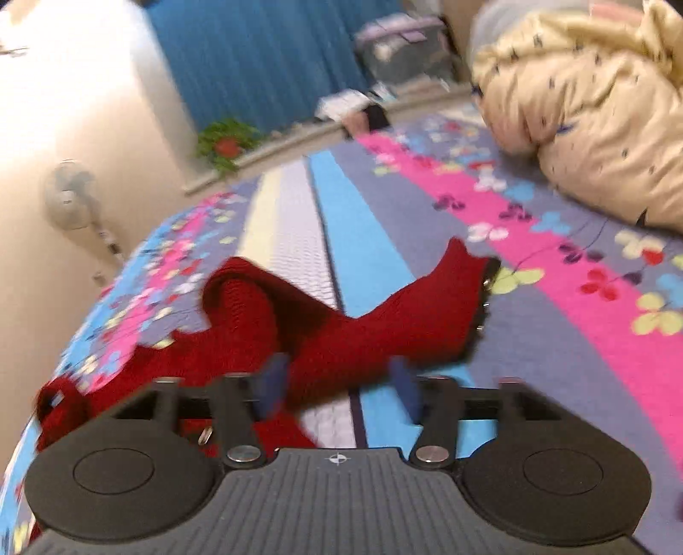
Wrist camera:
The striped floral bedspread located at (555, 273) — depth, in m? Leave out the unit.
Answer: 0.318
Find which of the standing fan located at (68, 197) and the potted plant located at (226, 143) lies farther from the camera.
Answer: potted plant
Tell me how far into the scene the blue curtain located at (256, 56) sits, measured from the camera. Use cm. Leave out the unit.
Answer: 185.1
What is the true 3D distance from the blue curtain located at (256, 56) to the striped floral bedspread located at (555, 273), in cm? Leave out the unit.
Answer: 242.5
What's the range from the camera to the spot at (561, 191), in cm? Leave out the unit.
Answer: 45.8
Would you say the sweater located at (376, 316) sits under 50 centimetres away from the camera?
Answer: Yes
